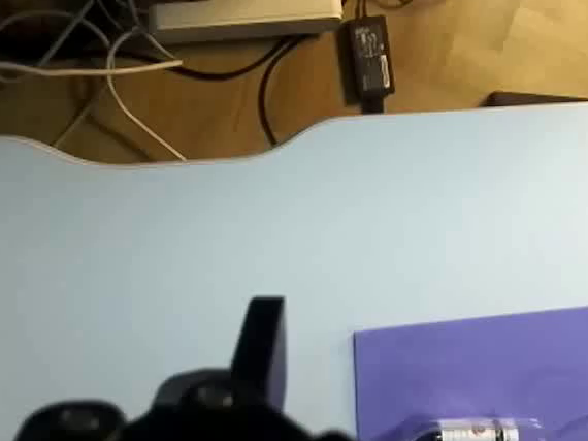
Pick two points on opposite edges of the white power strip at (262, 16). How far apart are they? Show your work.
Actual size: about 34.6 cm
Opposite edges: (148, 25), (342, 11)
Apparent size = sqrt((342 - 148)^2 + (25 - 11)^2) = 195 px
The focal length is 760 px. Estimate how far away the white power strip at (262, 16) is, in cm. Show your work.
Depth = focal length * actual size / apparent size = 760 * 34.6 / 195 = 134.9 cm
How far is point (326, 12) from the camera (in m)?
1.382
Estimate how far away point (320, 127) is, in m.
0.629
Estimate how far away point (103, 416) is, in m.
0.109
